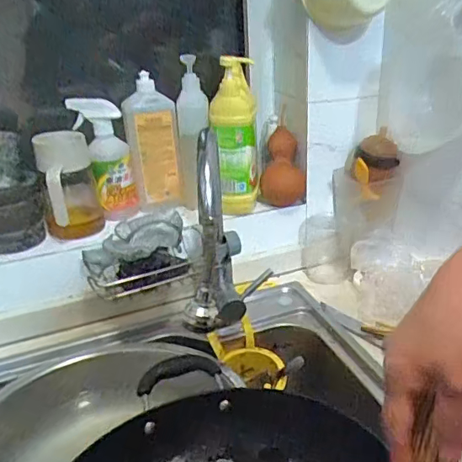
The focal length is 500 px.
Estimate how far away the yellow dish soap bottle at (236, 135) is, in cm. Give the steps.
Edge pixels: (229, 55), (237, 215)
Physical size ≈ 28.2 cm
Size in the image = √((237 - 229)² + (215 - 55)²) = 160 px
Distance = focal length · physical size / size in the image = 500 · 28.2 / 160 = 88.1 cm
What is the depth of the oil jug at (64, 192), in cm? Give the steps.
Edge pixels: (58, 130), (77, 239)
Physical size ≈ 18.2 cm
Size in the image = √((77 - 58)² + (239 - 130)²) = 111 px
Distance = focal length · physical size / size in the image = 500 · 18.2 / 111 = 82.0 cm
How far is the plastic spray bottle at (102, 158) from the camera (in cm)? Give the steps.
Edge pixels: (85, 97), (127, 217)
Physical size ≈ 22.1 cm
Size in the image = √((127 - 85)² + (217 - 97)²) = 127 px
Distance = focal length · physical size / size in the image = 500 · 22.1 / 127 = 87.0 cm
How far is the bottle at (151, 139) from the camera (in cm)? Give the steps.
Edge pixels: (141, 70), (165, 206)
Physical size ≈ 25.1 cm
Size in the image = √((165 - 141)² + (206 - 70)²) = 138 px
Distance = focal length · physical size / size in the image = 500 · 25.1 / 138 = 90.9 cm
